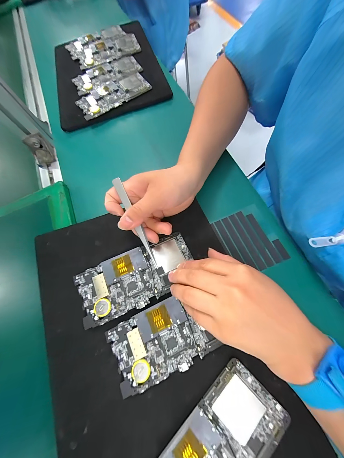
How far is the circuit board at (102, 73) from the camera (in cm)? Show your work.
Edge pixels: (75, 86), (137, 61)
Real size ≈ 15.7 cm
Size in pixels = √((137 − 75)² + (86 − 61)²) = 67 px
Focal length ≈ 180 px
Distance from the camera = focal length × real size / size in pixels = 180 × 15.7 / 67 = 42.2 cm
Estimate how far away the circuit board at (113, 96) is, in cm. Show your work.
Edge pixels: (81, 110), (143, 77)
Real size ≈ 15.3 cm
Size in pixels = √((143 − 81)² + (110 − 77)²) = 70 px
Distance from the camera = focal length × real size / size in pixels = 180 × 15.3 / 70 = 39.3 cm
